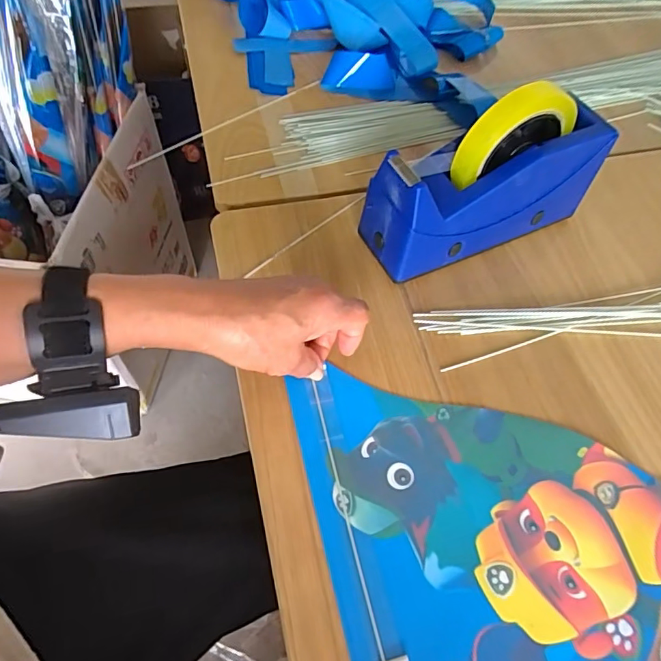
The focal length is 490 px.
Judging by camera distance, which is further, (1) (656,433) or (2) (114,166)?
(2) (114,166)

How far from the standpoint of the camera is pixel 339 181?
490 mm

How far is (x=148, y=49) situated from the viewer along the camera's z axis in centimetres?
105.7

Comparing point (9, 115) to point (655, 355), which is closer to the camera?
point (655, 355)

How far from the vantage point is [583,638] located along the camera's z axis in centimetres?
29.1

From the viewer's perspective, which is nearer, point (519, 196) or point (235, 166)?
point (519, 196)

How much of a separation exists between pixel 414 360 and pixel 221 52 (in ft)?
1.536

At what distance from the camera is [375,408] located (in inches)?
14.20

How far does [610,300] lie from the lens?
42.4 cm

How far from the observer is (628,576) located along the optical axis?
12.24 inches

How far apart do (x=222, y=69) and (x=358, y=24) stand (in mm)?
171

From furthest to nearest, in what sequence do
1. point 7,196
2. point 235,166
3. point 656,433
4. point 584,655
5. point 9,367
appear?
point 7,196, point 235,166, point 656,433, point 584,655, point 9,367

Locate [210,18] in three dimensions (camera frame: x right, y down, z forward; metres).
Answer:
(-0.158, -0.412, 0.648)

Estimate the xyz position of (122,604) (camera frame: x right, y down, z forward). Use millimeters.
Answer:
(-125, 165, 295)

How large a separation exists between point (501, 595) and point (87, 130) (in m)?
0.753

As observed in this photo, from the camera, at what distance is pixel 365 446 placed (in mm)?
344

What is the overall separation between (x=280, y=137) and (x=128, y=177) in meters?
0.275

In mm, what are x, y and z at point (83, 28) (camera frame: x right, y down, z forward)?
(-318, -389, 632)

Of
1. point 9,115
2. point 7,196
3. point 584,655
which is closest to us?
point 584,655

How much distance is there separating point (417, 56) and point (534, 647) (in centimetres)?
59.0

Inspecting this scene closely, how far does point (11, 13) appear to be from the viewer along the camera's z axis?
22.33 inches

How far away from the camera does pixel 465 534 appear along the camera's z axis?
0.318 metres

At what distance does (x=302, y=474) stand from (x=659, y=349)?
30.8 centimetres
